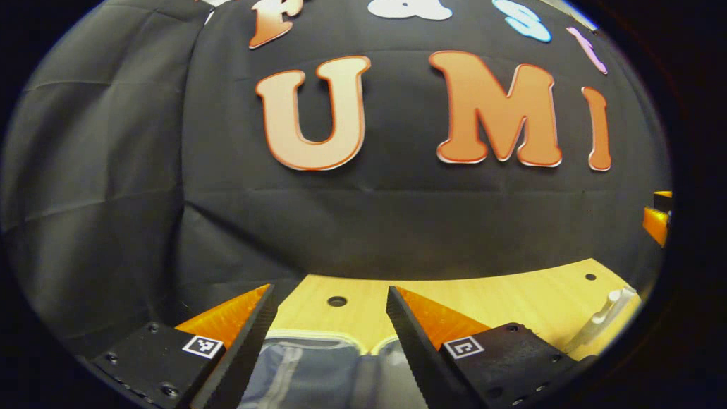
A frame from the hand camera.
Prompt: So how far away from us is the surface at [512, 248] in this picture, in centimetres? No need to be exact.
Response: The depth is 58 centimetres.

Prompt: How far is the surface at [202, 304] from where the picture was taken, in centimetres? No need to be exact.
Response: Around 60 centimetres.

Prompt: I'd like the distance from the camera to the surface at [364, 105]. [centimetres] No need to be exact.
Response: 51 centimetres.

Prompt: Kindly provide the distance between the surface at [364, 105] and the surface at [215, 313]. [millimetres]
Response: Estimated: 556 millimetres.

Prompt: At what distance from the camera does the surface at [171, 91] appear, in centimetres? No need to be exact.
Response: Approximately 46 centimetres.

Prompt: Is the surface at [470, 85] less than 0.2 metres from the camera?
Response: No

